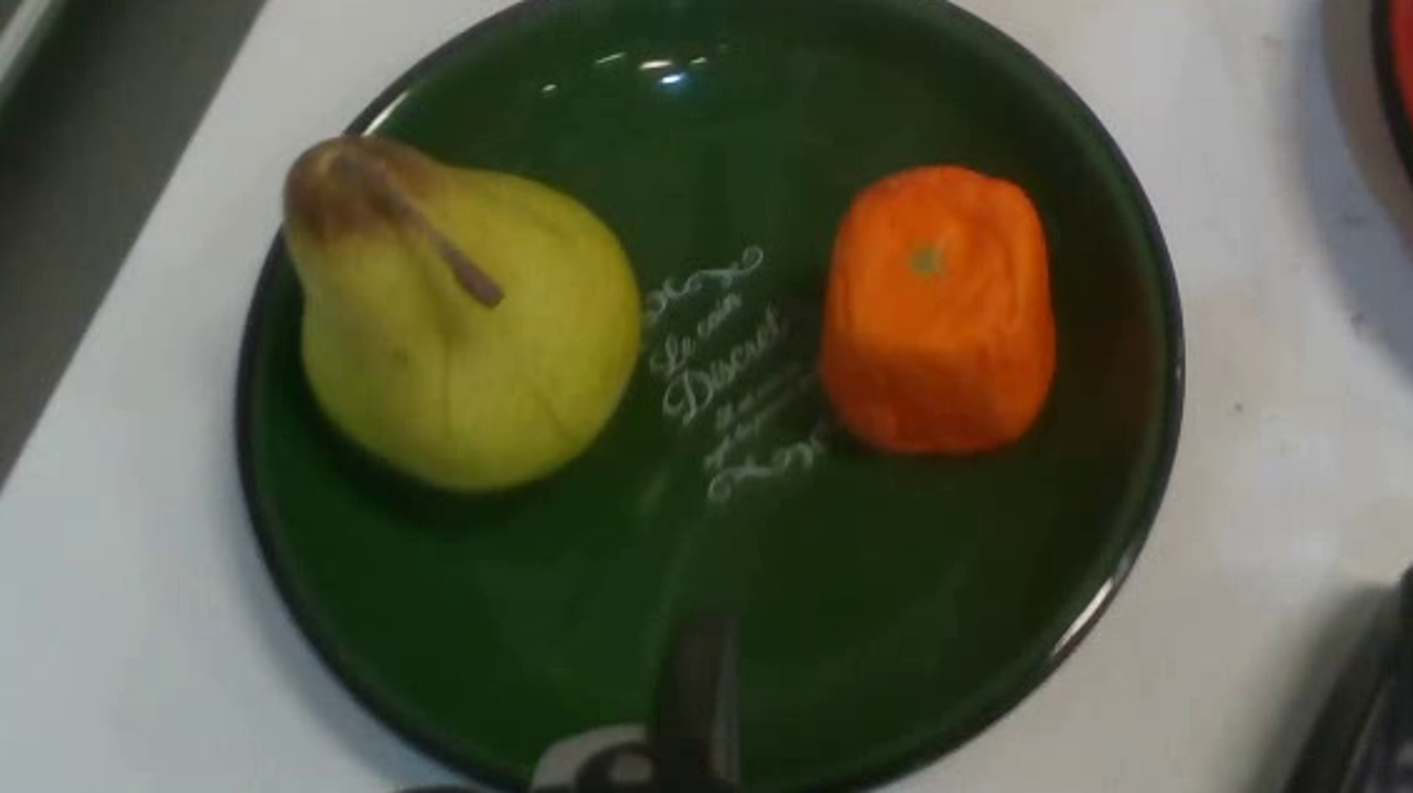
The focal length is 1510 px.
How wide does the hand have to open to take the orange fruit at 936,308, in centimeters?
around 5.3 centimeters

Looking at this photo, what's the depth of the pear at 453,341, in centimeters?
around 32.1 centimeters

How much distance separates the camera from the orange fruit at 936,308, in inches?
around 13.3 inches

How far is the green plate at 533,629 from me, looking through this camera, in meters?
around 0.362 meters

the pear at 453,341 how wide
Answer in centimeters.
around 7.7 centimeters

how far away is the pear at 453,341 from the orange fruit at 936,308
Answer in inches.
around 4.2 inches

